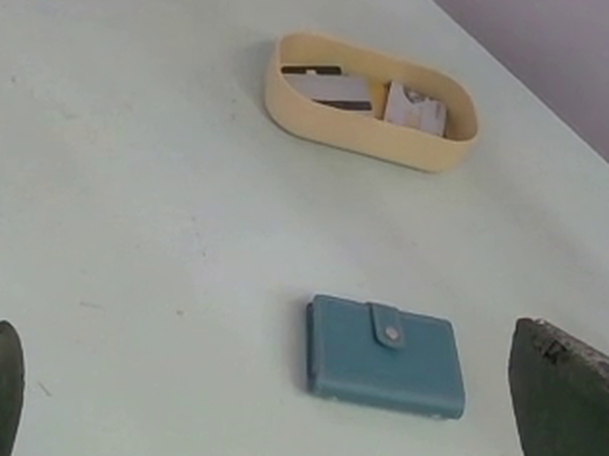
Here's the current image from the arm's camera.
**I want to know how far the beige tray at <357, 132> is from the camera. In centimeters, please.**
69.0 cm

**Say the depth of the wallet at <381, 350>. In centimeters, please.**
55.2 cm

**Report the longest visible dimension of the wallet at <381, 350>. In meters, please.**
0.107 m

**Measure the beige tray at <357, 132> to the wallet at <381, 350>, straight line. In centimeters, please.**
21.2 cm

